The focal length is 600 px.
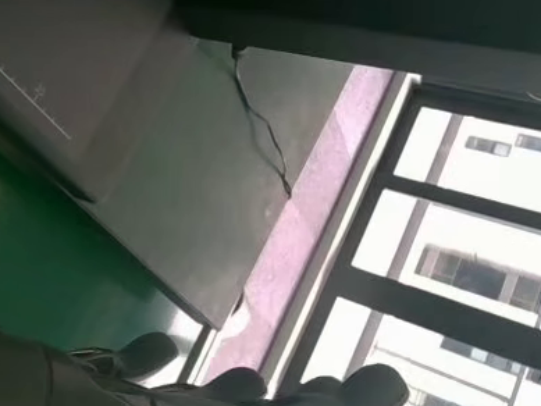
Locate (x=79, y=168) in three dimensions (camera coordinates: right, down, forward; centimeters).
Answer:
(-12.6, -2.2, 39.0)

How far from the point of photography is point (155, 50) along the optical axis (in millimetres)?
422

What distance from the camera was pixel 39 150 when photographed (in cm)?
36.2

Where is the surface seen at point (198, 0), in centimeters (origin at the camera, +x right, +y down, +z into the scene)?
(-5.1, -14.0, 42.1)

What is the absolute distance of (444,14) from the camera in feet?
1.148

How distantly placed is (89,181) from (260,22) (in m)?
0.155

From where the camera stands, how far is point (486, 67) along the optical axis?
0.344 metres

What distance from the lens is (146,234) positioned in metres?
0.532

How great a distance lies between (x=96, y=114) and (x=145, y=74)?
51 millimetres

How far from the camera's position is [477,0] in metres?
0.347

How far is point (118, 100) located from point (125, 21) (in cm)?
5.1

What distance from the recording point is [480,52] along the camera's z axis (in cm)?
33.8

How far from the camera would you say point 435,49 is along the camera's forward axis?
0.350 metres

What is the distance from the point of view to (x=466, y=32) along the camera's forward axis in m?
0.340

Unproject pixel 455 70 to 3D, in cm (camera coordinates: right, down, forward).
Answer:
(10.7, -7.7, 35.7)

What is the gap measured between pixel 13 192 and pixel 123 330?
21.8 centimetres
